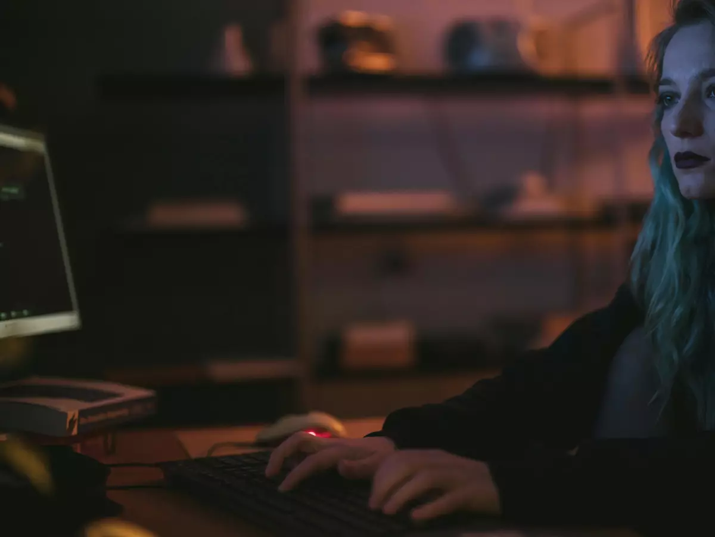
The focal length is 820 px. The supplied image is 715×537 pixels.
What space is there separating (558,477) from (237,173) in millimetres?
2120

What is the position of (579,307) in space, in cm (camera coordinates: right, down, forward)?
(80, 14, 295)

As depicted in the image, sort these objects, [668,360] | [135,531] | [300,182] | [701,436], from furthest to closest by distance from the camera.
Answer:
[300,182] > [668,360] > [701,436] > [135,531]

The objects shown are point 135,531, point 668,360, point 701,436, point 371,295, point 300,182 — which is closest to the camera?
point 135,531

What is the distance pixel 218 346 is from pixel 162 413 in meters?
0.36

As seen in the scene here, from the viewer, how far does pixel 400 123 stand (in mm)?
2850

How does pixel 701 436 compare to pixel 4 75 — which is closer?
pixel 701 436

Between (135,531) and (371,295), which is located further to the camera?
(371,295)

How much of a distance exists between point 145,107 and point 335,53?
65 centimetres

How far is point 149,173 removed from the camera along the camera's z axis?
8.71 ft

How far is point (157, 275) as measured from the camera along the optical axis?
2.69 meters

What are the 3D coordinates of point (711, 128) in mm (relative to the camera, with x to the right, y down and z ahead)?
(426, -168, 989)

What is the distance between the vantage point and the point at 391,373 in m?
2.49

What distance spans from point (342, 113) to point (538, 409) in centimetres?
189

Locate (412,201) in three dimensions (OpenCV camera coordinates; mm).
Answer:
(168, -206, 2527)

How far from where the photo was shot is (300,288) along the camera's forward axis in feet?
7.93

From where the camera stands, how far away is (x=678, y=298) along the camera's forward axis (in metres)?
1.04

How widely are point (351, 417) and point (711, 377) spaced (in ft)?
5.32

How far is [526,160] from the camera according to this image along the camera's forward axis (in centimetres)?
293

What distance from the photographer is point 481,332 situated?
2908 millimetres

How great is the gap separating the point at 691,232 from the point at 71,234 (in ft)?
2.91

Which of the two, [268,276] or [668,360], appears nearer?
[668,360]

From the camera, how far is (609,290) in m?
2.98
